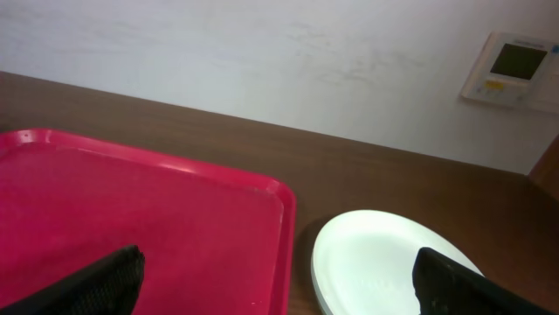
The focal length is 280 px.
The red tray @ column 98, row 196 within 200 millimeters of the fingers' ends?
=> no
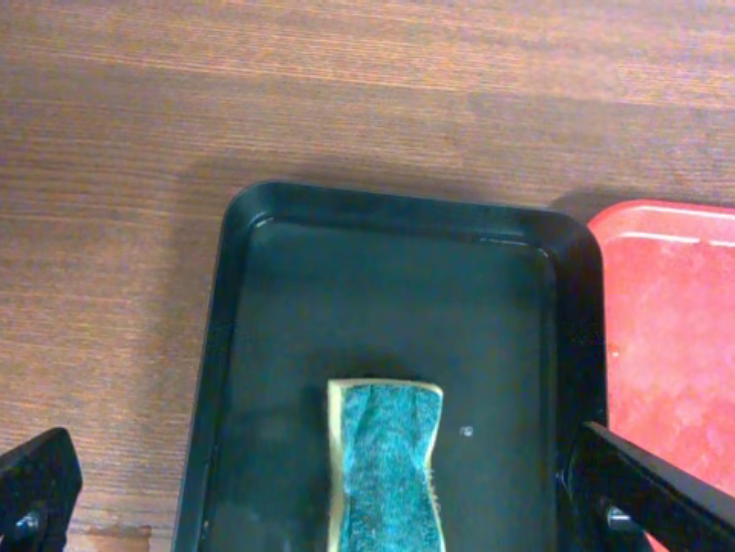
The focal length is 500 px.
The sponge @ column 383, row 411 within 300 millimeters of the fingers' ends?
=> yes
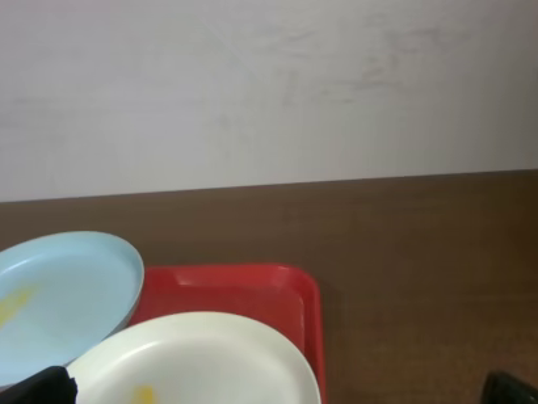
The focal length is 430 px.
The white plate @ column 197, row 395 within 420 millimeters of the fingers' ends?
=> yes
